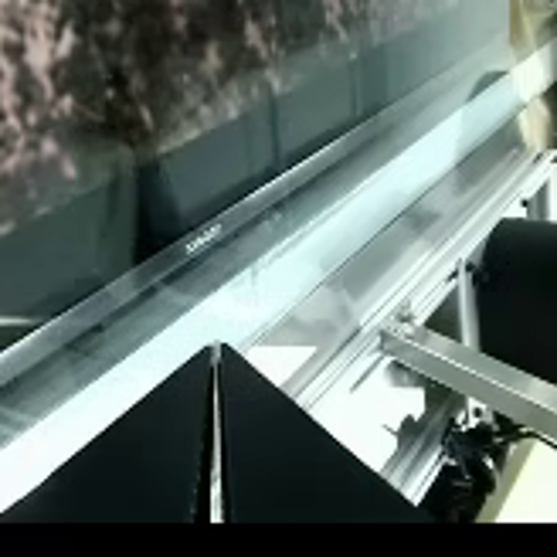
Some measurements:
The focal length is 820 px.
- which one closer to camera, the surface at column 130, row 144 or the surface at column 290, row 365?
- The surface at column 130, row 144.
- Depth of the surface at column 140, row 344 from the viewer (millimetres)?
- 355mm.
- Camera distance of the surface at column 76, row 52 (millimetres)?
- 305mm.
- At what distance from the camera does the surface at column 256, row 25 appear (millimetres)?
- 400mm.
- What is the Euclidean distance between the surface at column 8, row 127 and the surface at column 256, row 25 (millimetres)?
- 161mm.
